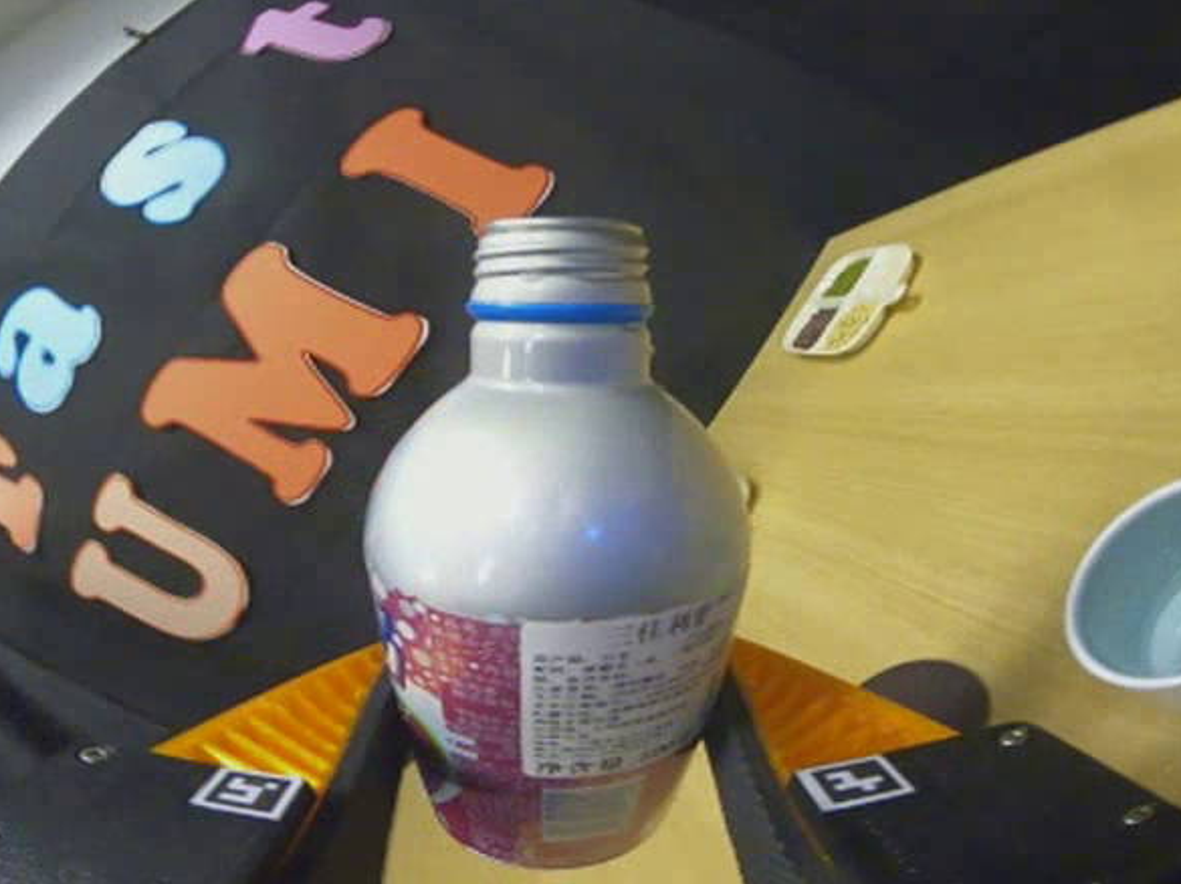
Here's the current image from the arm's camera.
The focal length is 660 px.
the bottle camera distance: 0.085 m
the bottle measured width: 0.058 m
